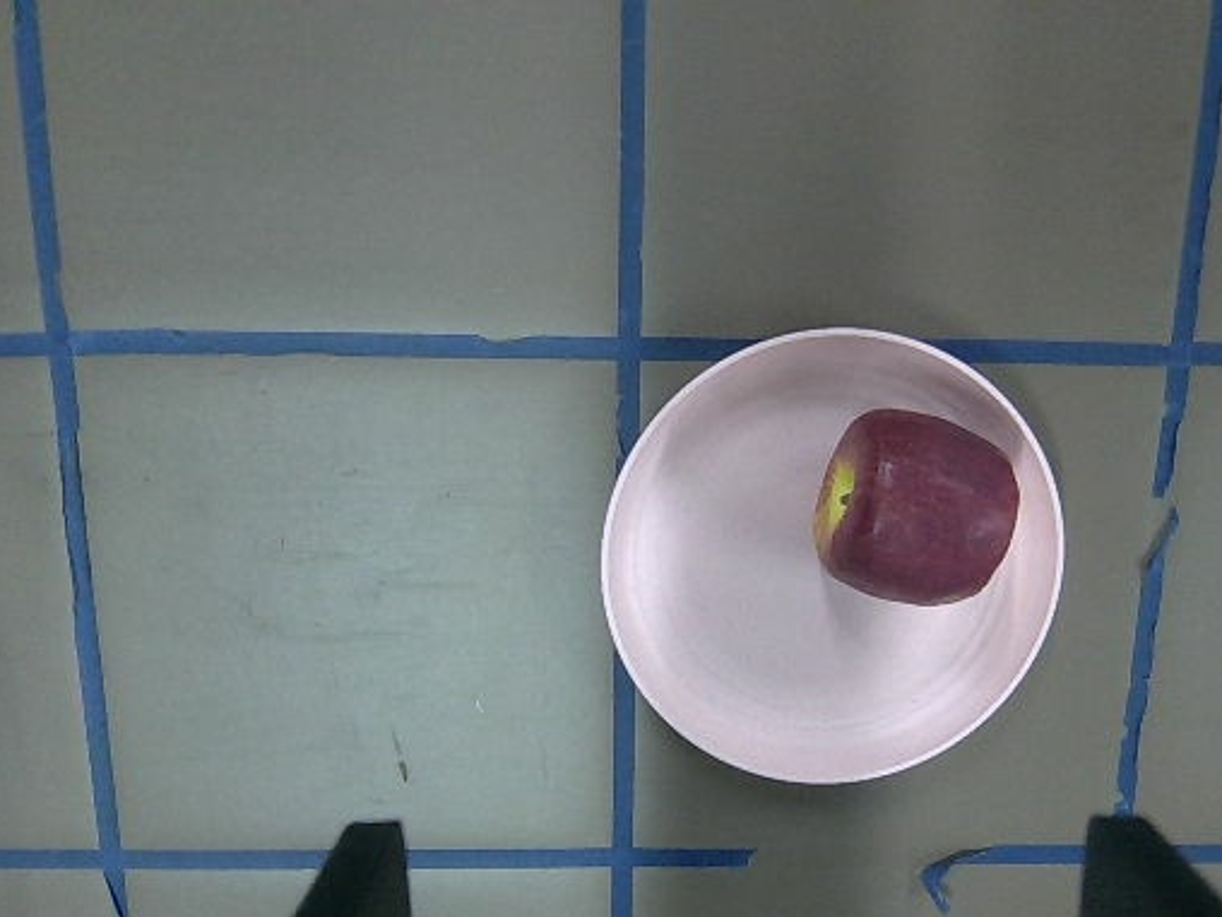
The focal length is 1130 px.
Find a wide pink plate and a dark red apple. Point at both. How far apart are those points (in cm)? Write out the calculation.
Wide pink plate: at (715, 605), depth ≈ 50.1 cm
Dark red apple: at (920, 506), depth ≈ 41.7 cm
Gap in the image plane ≈ 8.2 cm
Depth gap = 50.1 - 41.7 = 8.4 cm
Straight-line distance = √(gap in the image plane² + depth gap²) = √(8.2² + 8.4²) = 11.7 cm
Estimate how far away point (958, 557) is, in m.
0.425
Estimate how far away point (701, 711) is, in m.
0.502
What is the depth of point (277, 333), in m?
0.473
